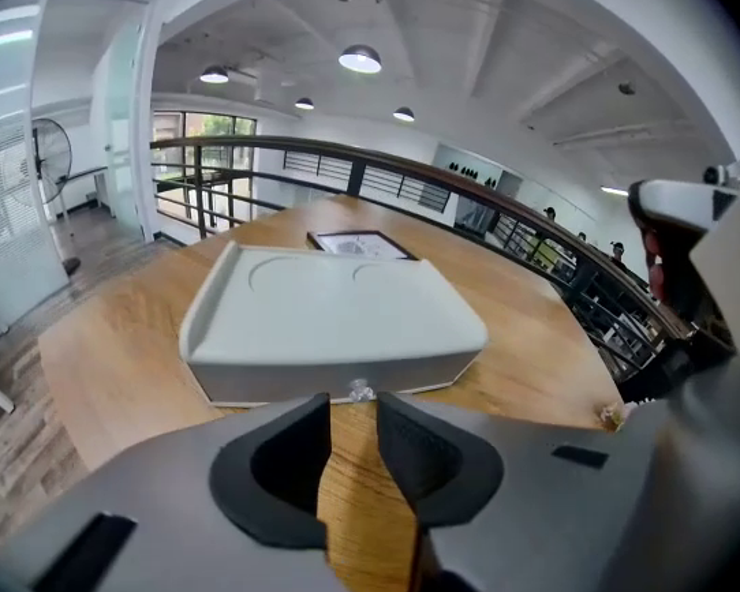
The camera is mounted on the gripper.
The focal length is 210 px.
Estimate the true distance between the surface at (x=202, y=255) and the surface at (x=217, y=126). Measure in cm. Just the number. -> 612.6
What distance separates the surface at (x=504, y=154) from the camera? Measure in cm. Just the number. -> 435.9
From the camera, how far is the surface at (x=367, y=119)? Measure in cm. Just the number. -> 452.7
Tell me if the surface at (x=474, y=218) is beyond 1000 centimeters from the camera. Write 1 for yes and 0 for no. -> 0
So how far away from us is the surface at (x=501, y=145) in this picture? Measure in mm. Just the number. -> 4194
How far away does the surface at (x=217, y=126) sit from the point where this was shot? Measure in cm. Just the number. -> 334.1
